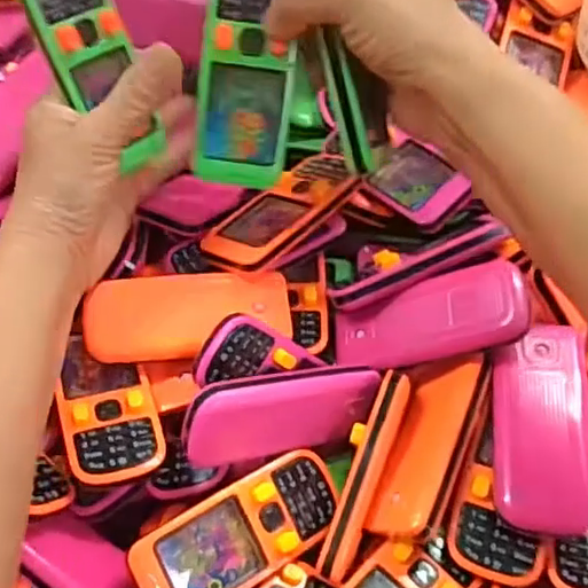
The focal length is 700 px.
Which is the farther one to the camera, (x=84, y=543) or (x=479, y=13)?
(x=479, y=13)

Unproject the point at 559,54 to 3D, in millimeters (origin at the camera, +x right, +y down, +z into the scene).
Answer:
(164, -148, 435)

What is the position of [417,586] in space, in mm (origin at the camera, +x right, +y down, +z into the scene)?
(57, 135, 320)

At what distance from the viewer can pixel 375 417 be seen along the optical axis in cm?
33.9

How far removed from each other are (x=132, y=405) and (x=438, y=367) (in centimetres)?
16.3

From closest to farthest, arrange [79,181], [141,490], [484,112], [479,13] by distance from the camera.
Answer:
[484,112] < [79,181] < [141,490] < [479,13]

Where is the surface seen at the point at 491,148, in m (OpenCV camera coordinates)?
(0.078, -0.057, 0.278)

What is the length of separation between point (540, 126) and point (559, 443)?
5.74 inches

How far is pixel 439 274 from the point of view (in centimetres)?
36.2

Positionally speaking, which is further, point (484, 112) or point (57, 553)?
point (57, 553)

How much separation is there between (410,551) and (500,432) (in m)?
0.070

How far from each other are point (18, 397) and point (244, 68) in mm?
184

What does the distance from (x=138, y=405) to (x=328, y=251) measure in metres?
0.152

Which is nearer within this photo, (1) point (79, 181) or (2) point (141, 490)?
(1) point (79, 181)

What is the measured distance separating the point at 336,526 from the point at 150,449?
0.094m

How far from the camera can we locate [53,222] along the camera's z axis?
0.307 m

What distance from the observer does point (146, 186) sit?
0.381m

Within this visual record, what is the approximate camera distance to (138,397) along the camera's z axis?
1.112 ft

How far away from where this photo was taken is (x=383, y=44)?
0.288m

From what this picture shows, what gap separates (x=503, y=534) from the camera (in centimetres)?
31.9

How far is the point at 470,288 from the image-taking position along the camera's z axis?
35.0cm

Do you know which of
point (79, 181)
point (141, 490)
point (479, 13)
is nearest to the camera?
point (79, 181)

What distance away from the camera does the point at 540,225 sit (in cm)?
27.2
